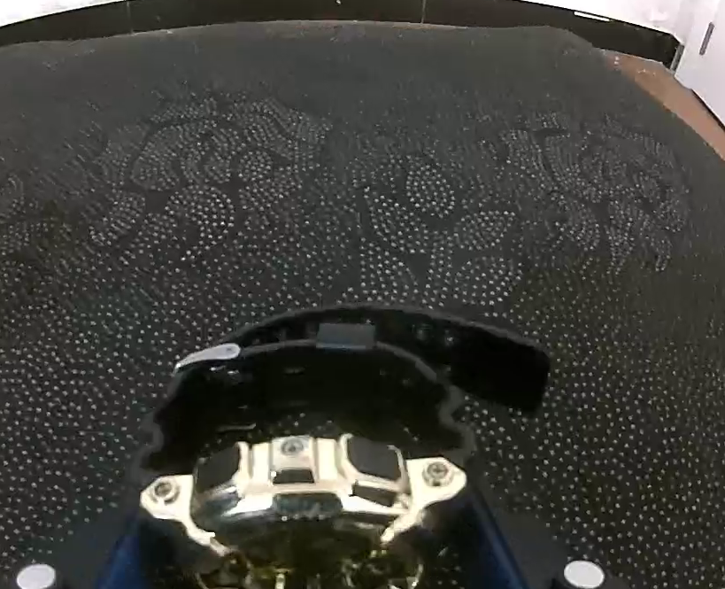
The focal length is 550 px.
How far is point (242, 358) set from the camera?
11.4 centimetres

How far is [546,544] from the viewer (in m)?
0.080

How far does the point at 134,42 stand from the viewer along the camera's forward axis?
270 mm

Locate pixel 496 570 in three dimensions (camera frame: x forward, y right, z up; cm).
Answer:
(7.8, 2.3, -4.4)

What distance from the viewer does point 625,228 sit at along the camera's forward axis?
7.41 inches

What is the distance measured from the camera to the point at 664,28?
4.333 feet

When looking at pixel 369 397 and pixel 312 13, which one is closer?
pixel 369 397

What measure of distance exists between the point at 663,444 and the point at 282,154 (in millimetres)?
162

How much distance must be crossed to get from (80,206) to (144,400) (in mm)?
89

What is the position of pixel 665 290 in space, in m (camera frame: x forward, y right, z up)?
(0.170, 0.106, 0.003)

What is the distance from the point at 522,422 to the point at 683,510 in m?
0.053

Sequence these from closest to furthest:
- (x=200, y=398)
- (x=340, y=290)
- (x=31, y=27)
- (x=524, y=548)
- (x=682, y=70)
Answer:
1. (x=524, y=548)
2. (x=200, y=398)
3. (x=340, y=290)
4. (x=31, y=27)
5. (x=682, y=70)

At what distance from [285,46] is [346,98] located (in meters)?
0.065

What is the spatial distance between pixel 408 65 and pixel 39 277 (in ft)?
0.640

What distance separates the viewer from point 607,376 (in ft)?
0.474

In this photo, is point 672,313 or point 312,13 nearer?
point 672,313

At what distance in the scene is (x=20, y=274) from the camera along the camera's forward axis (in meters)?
0.155

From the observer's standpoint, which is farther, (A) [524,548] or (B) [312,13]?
(B) [312,13]

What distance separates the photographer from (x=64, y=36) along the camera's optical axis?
124.2 centimetres

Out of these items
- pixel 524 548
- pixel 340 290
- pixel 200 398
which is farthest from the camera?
pixel 340 290

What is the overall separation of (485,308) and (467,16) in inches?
56.03

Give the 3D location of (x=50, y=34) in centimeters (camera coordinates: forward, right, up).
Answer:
(122.4, -85.6, 76.2)

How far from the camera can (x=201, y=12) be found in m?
1.266
